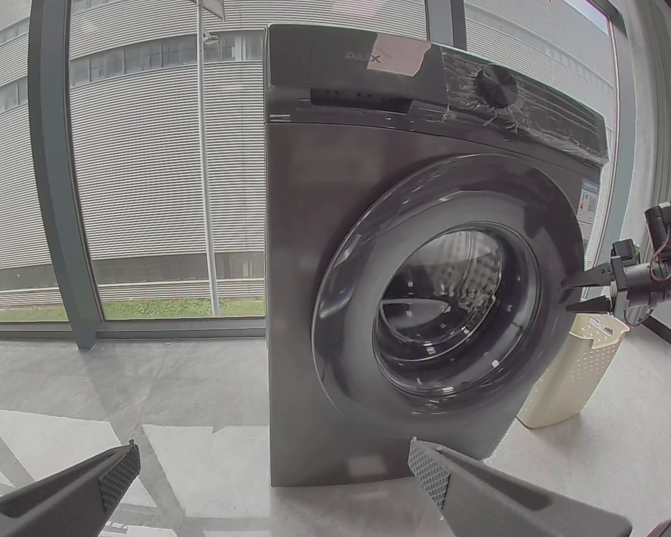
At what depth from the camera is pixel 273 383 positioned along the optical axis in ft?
1.39

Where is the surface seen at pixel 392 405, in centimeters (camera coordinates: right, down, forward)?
(10.9, 24.2, 48.9)

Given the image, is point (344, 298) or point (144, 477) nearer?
point (344, 298)

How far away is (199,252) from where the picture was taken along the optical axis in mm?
1061

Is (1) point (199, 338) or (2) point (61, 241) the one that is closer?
(2) point (61, 241)

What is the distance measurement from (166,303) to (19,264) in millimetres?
770

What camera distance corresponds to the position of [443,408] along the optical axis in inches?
20.92

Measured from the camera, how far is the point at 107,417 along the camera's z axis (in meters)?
0.61

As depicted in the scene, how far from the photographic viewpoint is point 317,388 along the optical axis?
0.44 m

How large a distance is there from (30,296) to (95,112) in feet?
3.00

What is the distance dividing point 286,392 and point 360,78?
1.463 ft

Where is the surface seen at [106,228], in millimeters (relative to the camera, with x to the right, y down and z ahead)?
(-900, -190, 926)

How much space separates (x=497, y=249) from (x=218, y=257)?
96.2 cm

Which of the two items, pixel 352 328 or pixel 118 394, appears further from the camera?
pixel 118 394

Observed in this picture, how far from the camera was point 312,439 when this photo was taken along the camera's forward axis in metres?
0.49

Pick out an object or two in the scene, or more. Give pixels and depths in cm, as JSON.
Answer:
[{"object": "machine", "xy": [358, 155], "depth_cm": 33.9}]

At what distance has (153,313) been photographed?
108.6 centimetres

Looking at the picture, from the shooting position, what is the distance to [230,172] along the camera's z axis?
1.00 metres
